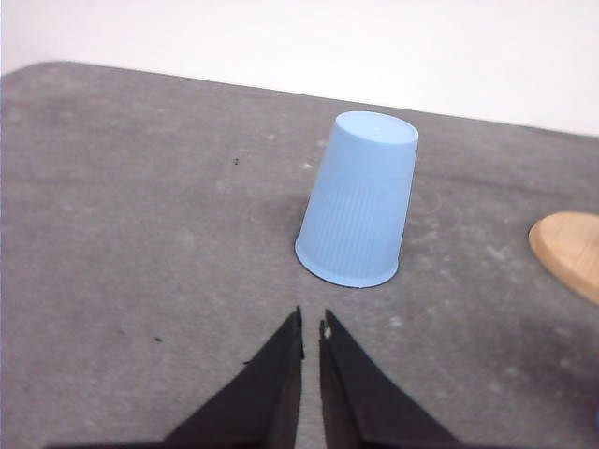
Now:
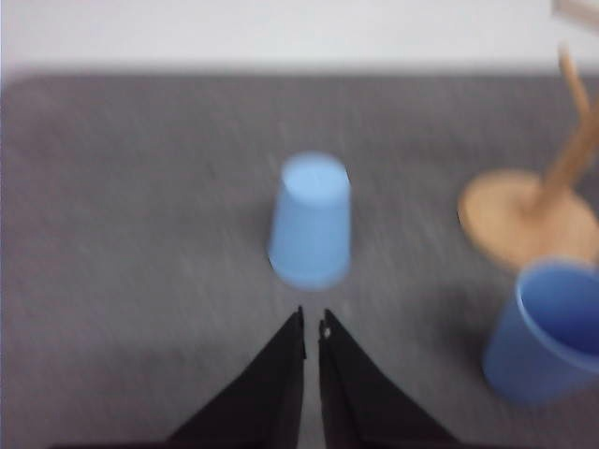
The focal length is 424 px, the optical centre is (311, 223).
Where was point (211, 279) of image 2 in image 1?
[218, 260]
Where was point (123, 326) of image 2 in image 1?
[90, 293]
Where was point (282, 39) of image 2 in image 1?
[330, 70]
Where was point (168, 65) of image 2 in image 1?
[210, 80]
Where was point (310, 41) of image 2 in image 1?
[358, 76]
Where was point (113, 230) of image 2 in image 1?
[110, 196]
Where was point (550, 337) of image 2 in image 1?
out of view
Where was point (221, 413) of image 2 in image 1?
on the gripper
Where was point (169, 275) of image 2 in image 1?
[167, 249]
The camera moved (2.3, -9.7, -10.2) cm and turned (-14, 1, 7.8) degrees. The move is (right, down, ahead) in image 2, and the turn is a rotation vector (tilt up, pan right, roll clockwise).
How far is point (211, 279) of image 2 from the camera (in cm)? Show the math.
Match in image 1: (218, 260)
Lens distortion: small
Corrected for the turn = (218, 260) rotated by (14, -1, -7.8) degrees = (209, 169)
Disparity in y = 169 - 279 = -110 px
Pixels from centre = 169 - 223 = -54 px
Depth = (focal length * move down - pixels from centre * move ahead) / disparity = (424 * (-9.7) - (-54) * (-10.2)) / (-110) = (-4112.8 - 550.8) / (-110) = -4663.6 / (-110) = 42.4 cm
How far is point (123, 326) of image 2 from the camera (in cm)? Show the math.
Match in image 1: (90, 293)
Lens distortion: small
Corrected for the turn = (90, 293) rotated by (14, -1, -7.8) degrees = (89, 219)
Disparity in y = 219 - 326 = -107 px
Pixels from centre = 219 - 223 = -4 px
Depth = (focal length * move down - pixels from centre * move ahead) / disparity = (424 * (-9.7) - (-4) * (-10.2)) / (-107) = (-4112.8 - 40.8) / (-107) = -4153.6 / (-107) = 38.8 cm
